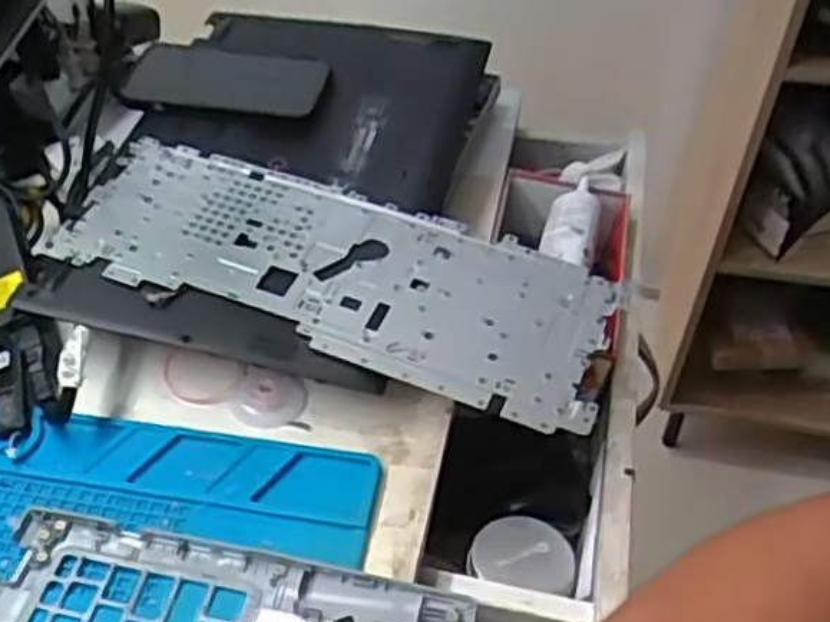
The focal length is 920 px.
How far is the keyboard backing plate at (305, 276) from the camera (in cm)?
57.0
